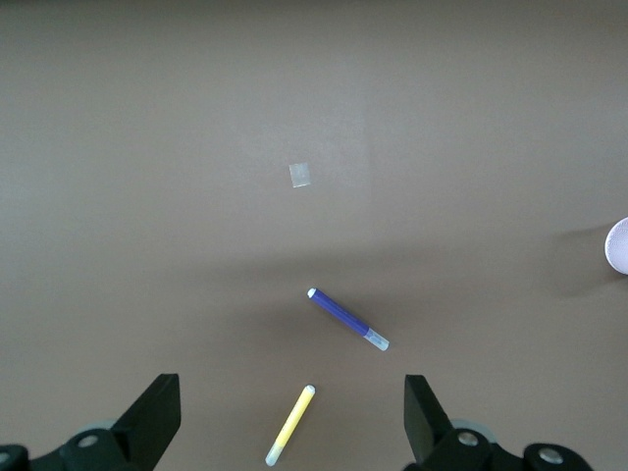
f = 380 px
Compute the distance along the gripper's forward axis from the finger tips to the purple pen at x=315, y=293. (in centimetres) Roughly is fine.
About 35 cm along the axis.
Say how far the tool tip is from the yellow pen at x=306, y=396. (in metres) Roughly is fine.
Distance is 0.40 m.
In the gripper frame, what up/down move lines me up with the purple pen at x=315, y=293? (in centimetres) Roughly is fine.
It's 4 cm down.
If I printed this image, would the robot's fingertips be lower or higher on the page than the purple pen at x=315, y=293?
In the image, the robot's fingertips appear lower than the purple pen at x=315, y=293.
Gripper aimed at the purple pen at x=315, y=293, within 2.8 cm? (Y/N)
N
